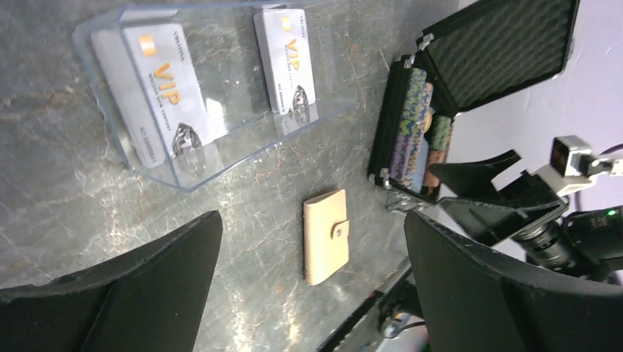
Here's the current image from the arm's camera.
The photo places the spot at (267, 32) at a depth of 0.261m.
The depth of the spot at (169, 319) is 0.096m.
The camera sees the spot at (75, 90) at a depth of 0.180m.
In the comparison between the spot at (141, 169) and the spot at (447, 92), the closer to the camera is the spot at (141, 169).
The spot at (141, 169) and the spot at (447, 92) sit about 0.564m from each other.
Seen from the camera, of the spot at (8, 169) and the spot at (469, 165) the further one is the spot at (469, 165).
Going straight from the spot at (169, 319) to the spot at (75, 90) covers 0.157m.
As the crow flies, the spot at (469, 165) to the spot at (8, 169) is 0.472m.
